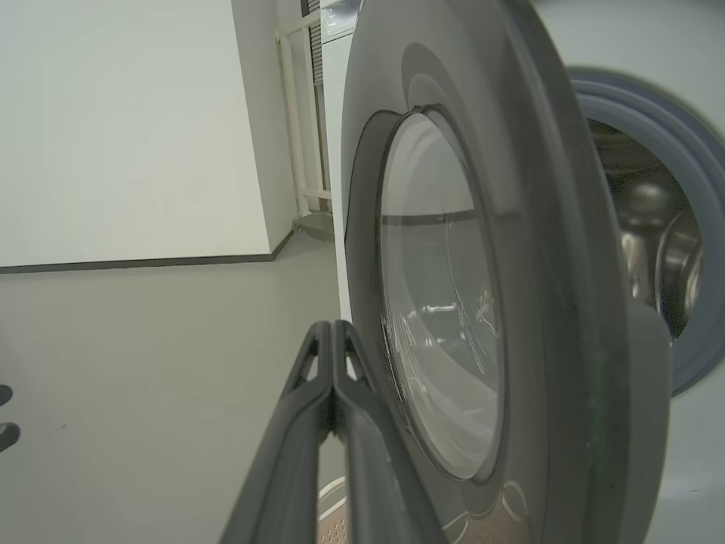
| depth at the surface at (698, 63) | 0.264 m |
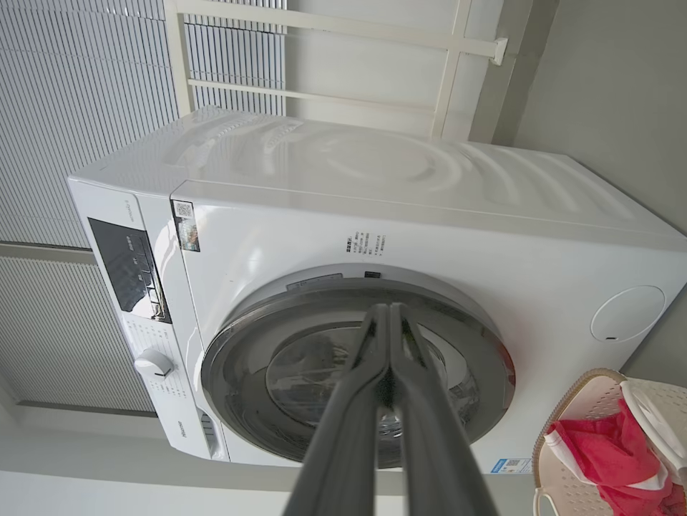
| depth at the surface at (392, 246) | 0.427 m |
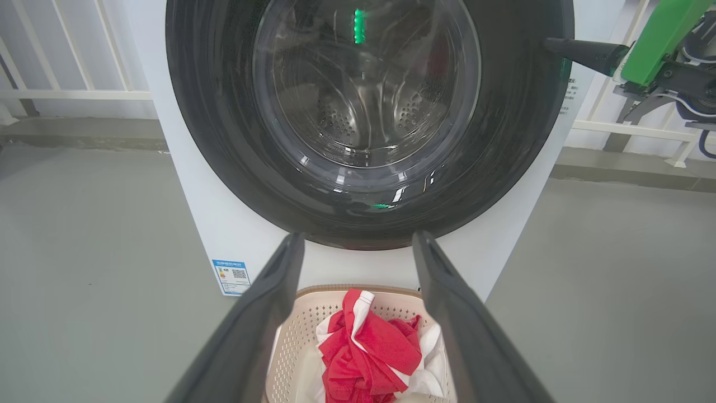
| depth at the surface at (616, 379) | 0.519 m |
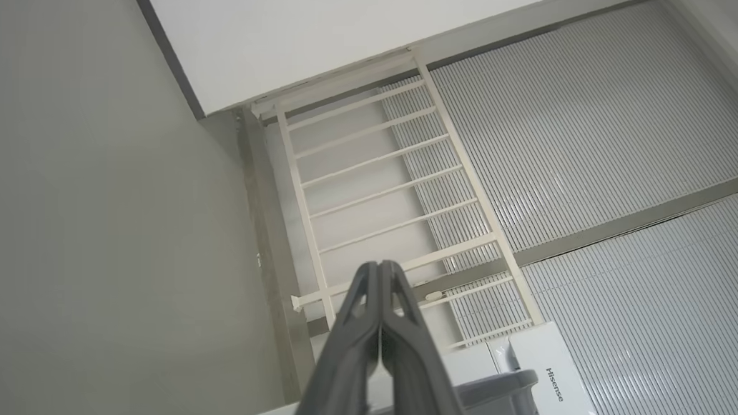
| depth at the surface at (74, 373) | 0.590 m |
